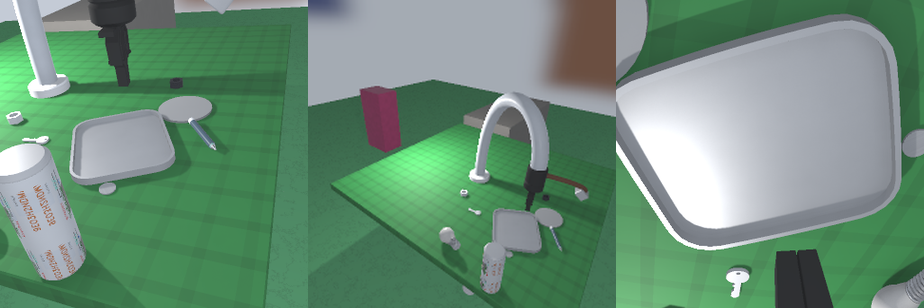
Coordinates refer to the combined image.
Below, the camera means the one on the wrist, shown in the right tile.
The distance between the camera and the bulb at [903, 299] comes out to 32.5 centimeters.
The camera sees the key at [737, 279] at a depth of 32.3 centimeters.
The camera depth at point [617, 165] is 23.5 centimeters.
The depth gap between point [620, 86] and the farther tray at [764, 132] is 3.7 centimeters.
